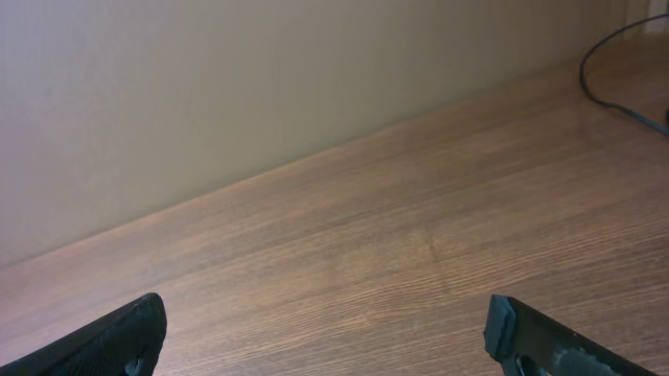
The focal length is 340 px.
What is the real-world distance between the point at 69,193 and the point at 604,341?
81.1cm

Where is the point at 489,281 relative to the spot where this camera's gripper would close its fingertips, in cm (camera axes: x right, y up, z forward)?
(13.4, -4.5, 18.9)

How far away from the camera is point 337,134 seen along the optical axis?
630mm

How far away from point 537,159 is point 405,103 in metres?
0.27

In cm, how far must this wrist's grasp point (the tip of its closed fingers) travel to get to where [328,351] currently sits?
21.4

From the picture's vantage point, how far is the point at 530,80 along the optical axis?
567mm

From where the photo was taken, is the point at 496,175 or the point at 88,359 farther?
the point at 496,175

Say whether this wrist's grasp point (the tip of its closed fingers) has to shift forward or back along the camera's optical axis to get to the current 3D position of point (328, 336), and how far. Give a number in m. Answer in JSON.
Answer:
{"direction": "forward", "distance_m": 0.200}

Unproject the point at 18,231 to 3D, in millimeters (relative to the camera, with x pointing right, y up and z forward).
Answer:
(-632, -89, 679)

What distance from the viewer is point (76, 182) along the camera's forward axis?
25.07 inches

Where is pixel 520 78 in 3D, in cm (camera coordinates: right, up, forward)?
(33.0, 19.0, 58.8)

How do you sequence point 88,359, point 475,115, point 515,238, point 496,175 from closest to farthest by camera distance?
1. point 88,359
2. point 515,238
3. point 496,175
4. point 475,115

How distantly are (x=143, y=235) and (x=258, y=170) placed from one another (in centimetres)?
23.3

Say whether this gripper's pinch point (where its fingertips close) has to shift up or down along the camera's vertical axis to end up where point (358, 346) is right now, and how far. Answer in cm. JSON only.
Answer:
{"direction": "down", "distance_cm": 9.6}

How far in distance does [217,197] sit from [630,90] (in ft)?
2.11

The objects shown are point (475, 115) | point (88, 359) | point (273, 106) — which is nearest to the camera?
point (88, 359)

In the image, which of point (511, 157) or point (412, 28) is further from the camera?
point (412, 28)

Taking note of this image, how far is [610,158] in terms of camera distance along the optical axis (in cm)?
35.3

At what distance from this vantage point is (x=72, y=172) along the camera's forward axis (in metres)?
0.63

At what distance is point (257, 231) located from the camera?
477mm

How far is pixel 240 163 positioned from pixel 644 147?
578 millimetres

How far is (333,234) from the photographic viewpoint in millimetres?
412

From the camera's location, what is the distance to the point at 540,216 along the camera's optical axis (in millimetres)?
321

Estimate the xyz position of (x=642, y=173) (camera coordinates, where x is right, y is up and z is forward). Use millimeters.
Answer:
(298, 13, 321)

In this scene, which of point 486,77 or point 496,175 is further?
point 486,77

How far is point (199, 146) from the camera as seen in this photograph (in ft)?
2.04

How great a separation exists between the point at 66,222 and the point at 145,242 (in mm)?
247
